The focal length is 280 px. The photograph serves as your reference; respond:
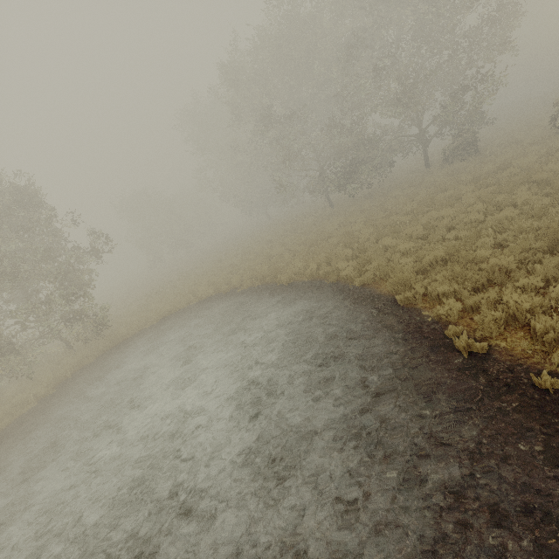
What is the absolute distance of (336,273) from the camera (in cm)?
1163

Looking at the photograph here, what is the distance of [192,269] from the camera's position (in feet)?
94.2

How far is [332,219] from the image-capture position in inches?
865

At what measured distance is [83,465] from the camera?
24.3 ft

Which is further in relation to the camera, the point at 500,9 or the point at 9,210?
the point at 500,9

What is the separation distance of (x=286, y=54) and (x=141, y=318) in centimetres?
2258

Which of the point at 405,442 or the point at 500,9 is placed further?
the point at 500,9

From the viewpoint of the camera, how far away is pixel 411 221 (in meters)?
13.4

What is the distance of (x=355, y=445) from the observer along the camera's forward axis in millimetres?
4703

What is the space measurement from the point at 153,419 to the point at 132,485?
2033mm

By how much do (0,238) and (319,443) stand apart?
17.0 meters

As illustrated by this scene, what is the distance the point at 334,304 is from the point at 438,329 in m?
3.72

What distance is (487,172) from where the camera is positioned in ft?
50.9

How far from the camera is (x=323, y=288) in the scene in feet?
36.9

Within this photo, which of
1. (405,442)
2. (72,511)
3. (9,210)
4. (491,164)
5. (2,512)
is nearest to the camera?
(405,442)

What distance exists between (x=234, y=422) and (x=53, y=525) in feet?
13.9

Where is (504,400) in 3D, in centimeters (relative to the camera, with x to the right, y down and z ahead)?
(347, 187, 431)

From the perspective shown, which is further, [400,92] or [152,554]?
[400,92]

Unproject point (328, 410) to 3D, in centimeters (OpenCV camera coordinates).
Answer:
(99, 263, 563)

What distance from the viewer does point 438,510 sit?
11.4 ft

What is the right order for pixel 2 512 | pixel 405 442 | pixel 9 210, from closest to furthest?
pixel 405 442, pixel 2 512, pixel 9 210

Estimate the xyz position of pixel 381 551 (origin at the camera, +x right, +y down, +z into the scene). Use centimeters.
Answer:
(122, 327, 336)

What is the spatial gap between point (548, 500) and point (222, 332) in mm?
10090
